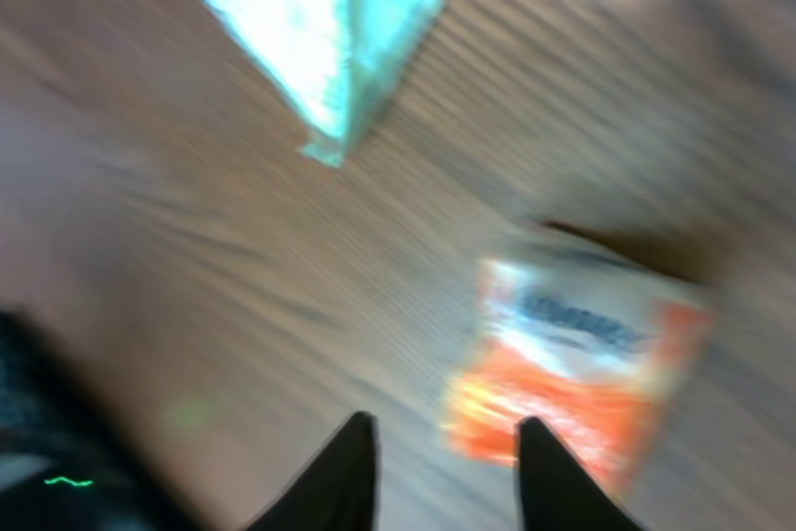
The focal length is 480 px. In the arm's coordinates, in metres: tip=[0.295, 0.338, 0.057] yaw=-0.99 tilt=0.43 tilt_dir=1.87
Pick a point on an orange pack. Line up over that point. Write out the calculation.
Orange pack: at (591, 323)
Spot straight below the gripper: (514, 356)
Offset right in the picture ≈ 0.019 m
Offset up in the picture ≈ 0.013 m
Picture right, in the arm's axes = (cos(yaw), sin(yaw)) = (cos(-0.99), sin(-0.99)) = (0.549, -0.836)
Picture up, in the arm's axes = (-sin(yaw), cos(yaw)) = (0.836, 0.549)
Move = offset right * picture right + offset up * picture up = 0.019 * (0.549, -0.836) + 0.013 * (0.836, 0.549) = (0.021, -0.009) m
Target = tip + move = (0.295, 0.338) + (0.021, -0.009) = (0.316, 0.329) m
Distance to move = sqrt(0.021^2 + (-0.009)^2) = 0.023 m
Lined up to begin with (within 0.02 m)? 0.023 >= 0.02, so no
